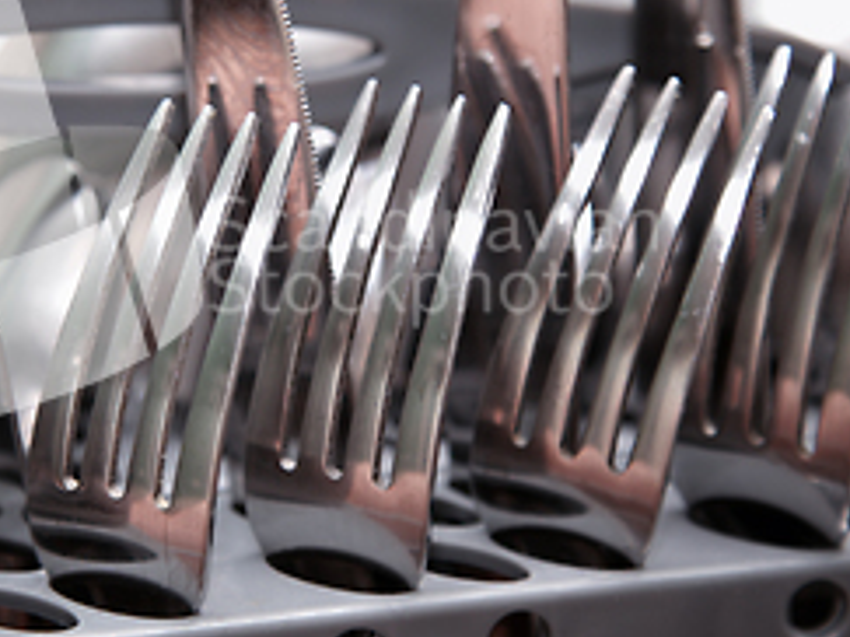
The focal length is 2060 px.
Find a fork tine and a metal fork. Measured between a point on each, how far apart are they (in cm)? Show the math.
Fork tine: at (767, 267), depth ≈ 30.2 cm
Metal fork: at (103, 365), depth ≈ 29.2 cm
Difference in the image plane ≈ 9.8 cm
Depth difference = 30.2 − 29.2 = 1.0 cm
Distance = √(difference in the image plane² + depth difference²) = √(9.8² + 1.0²) = 9.9 cm
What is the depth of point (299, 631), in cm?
27.9
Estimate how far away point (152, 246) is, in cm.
29.3
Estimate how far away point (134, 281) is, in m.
0.293
